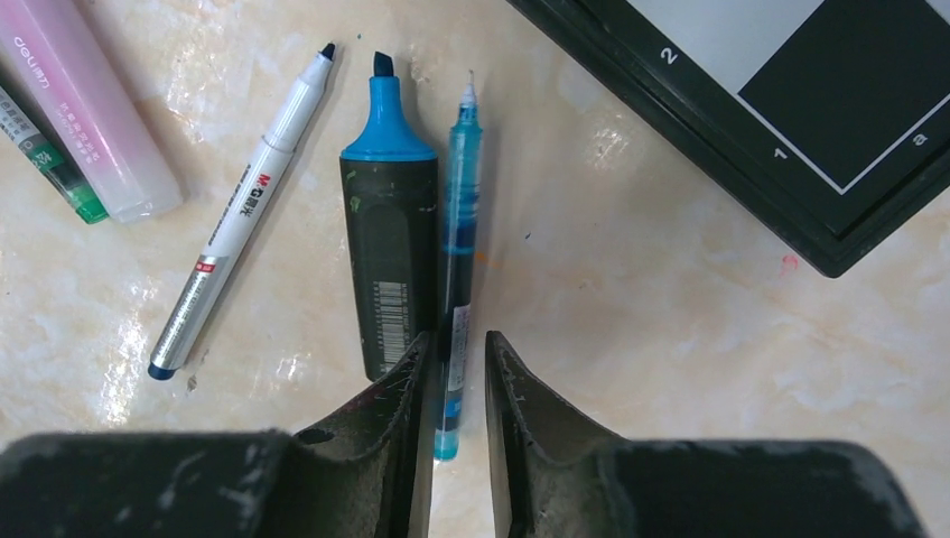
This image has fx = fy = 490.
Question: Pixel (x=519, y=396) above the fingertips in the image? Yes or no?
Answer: No.

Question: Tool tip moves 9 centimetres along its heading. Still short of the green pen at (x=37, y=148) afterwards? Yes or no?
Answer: No.

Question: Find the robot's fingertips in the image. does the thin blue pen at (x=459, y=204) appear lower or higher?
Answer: Higher.

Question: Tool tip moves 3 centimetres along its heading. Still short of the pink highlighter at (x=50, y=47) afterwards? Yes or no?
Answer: Yes.

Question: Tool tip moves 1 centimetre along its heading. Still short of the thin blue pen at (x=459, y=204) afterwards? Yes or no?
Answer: Yes.

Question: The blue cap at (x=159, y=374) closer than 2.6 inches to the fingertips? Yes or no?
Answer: No.

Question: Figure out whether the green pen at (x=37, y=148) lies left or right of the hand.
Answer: Left.

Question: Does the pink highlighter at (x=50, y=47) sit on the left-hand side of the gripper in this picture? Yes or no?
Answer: Yes.

